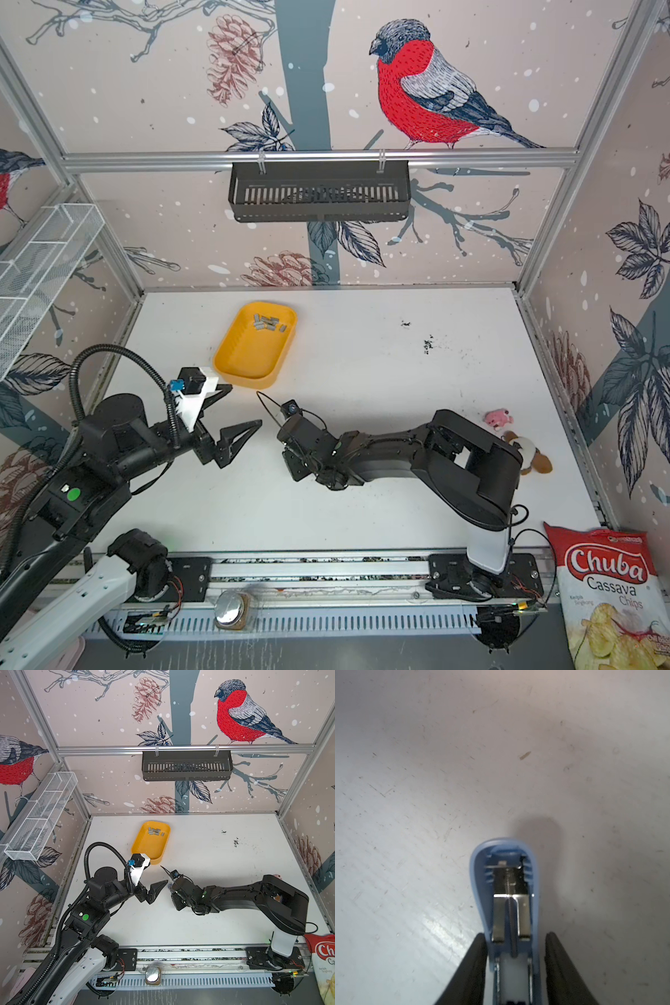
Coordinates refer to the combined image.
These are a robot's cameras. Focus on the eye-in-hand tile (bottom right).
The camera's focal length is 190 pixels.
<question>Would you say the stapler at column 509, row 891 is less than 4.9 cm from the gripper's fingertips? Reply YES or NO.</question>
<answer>YES</answer>
